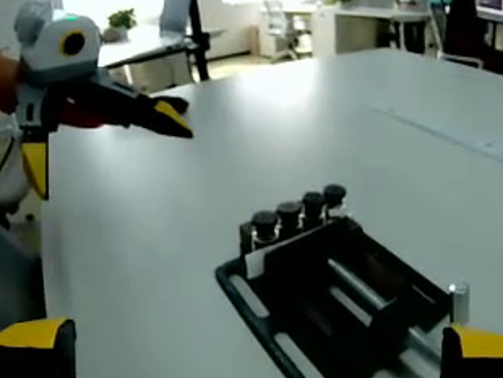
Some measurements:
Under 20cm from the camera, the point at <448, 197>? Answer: No
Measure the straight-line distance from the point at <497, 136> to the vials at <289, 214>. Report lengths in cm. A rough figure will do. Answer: 46
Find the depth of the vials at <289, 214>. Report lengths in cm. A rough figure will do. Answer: 25
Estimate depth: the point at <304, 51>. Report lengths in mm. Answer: 4491
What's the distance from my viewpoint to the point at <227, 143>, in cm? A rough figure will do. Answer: 52
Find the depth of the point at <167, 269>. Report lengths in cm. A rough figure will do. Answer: 30
